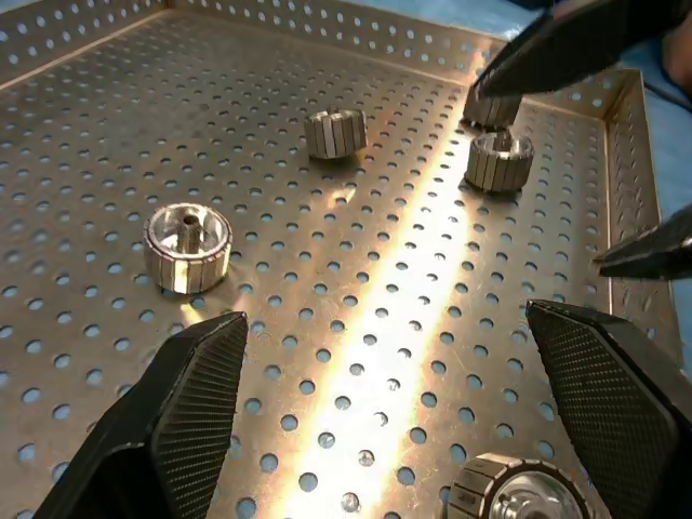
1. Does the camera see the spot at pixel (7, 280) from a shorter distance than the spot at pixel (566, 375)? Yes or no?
No
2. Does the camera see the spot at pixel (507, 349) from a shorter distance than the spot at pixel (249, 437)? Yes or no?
No
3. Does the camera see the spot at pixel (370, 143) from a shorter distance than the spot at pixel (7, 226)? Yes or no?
No
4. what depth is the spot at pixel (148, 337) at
18.2 centimetres
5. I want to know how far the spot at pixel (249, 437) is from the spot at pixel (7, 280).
13.9 centimetres
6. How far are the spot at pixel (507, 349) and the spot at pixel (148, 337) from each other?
15.8 centimetres
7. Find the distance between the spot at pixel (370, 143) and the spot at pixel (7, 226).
21.3 centimetres
